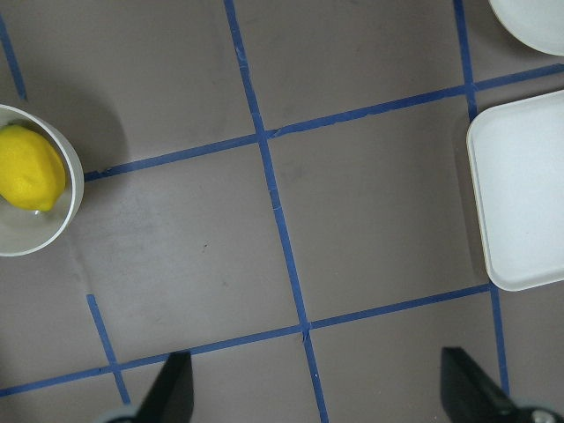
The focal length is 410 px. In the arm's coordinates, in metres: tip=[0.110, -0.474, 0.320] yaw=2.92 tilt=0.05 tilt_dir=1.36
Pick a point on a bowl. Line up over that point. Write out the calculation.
Bowl: at (28, 231)
Spot straight below the gripper: (294, 221)
Offset right in the picture ~ -0.296 m
Offset up in the picture ~ -0.001 m
Picture right, in the arm's axes = (cos(yaw), sin(yaw)) = (cos(2.92), sin(2.92)) = (-0.976, 0.220)
Picture up, in the arm's axes = (-sin(yaw), cos(yaw)) = (-0.220, -0.976)
Move = offset right * picture right + offset up * picture up = -0.296 * (-0.976, 0.220) + (-0.001) * (-0.220, -0.976) = (0.289, -0.064) m
Target = tip + move = (0.110, -0.474) + (0.289, -0.064) = (0.399, -0.538) m
Distance to move = sqrt(0.289**2 + (-0.064)**2) = 0.296 m
Lined up to begin with (within 0.02 m)? 0.296 >= 0.02, so no
